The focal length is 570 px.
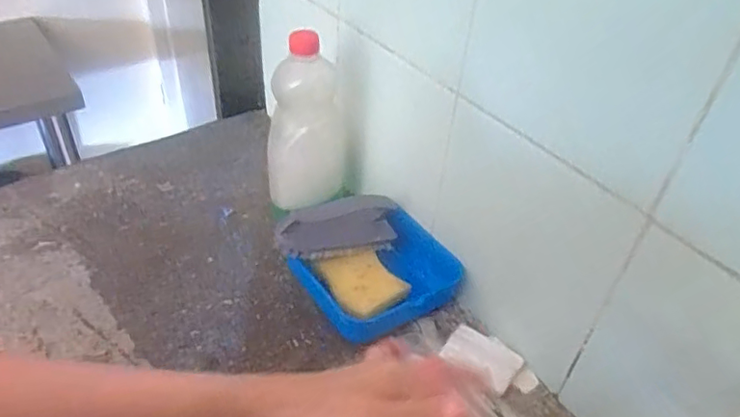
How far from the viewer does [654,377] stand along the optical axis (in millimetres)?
482

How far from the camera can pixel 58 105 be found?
1.055 metres

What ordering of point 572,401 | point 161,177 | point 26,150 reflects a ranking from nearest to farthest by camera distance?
point 572,401, point 161,177, point 26,150

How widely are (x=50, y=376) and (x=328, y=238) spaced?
1.026 feet

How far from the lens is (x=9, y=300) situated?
59.0 cm

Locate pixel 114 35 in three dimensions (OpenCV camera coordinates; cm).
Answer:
(-62.7, -42.4, 137.7)

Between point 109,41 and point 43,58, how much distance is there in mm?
205

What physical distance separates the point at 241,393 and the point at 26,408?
0.119 metres

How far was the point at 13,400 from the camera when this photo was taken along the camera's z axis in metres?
0.306

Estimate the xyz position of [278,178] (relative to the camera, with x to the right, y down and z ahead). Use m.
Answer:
(-0.101, -0.033, 0.621)

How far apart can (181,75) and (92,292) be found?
101.3 centimetres

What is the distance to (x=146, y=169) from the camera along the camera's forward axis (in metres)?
0.766

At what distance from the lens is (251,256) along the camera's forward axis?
2.179ft

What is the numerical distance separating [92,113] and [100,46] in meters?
0.202

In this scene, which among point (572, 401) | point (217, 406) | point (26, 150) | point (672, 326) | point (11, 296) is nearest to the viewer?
point (217, 406)

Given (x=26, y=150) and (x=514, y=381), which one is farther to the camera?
(x=26, y=150)

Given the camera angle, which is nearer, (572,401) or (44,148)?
(572,401)

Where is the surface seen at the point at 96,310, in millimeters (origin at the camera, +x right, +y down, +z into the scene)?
(-290, 108, 587)

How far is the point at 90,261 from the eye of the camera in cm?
64.2

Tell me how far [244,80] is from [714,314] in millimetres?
1845

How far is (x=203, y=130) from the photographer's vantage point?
2.814 feet

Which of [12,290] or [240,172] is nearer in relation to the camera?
[12,290]

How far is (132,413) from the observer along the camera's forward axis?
319mm
